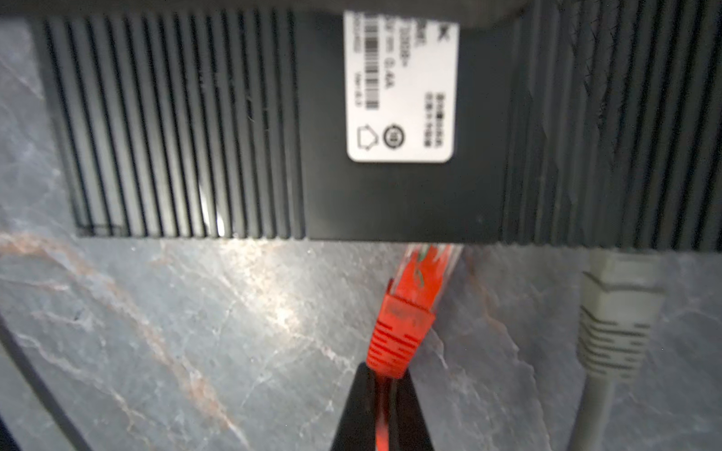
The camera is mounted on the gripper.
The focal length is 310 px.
- spatial distance pixel x=362, y=349 to the black switch at x=409, y=197: 0.061 m
- spatial distance the white label at x=402, y=83 to the orange plug at x=402, y=320: 0.052 m
- spatial distance pixel x=557, y=108 to pixel x=72, y=307: 0.153 m
- spatial distance pixel x=683, y=254 to pixel x=292, y=352: 0.117 m
- spatial distance pixel x=523, y=391 to pixel x=221, y=351: 0.099 m
- pixel x=362, y=349 depth value: 0.101 m
- additional distance pixel x=72, y=307 beyond the white label at x=402, y=83: 0.060 m
- deeper of pixel x=292, y=352 and the orange plug at x=402, y=320: pixel x=292, y=352
